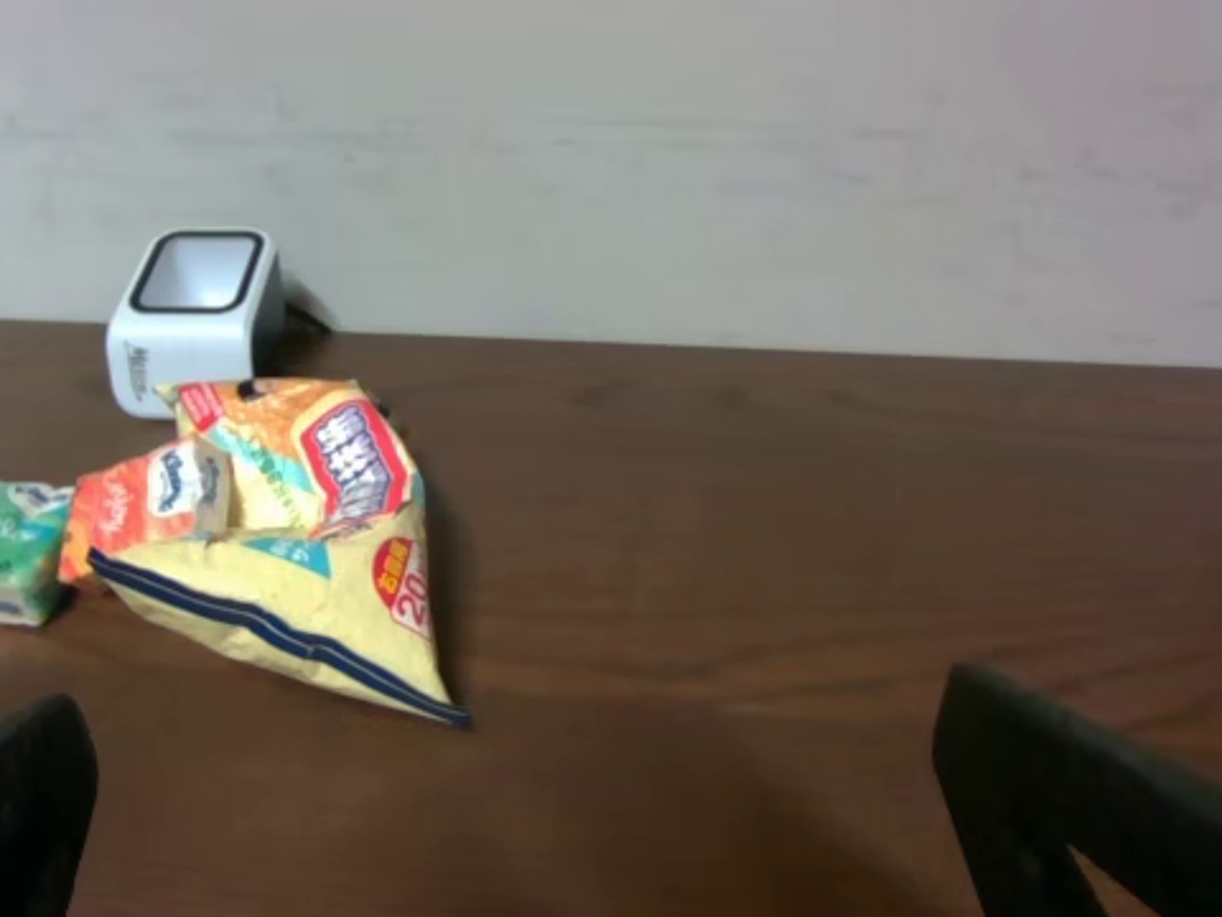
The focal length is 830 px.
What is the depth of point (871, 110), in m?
0.507
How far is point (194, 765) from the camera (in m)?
0.293
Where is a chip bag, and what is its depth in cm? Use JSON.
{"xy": [161, 497], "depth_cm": 34.8}
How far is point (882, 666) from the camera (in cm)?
33.2
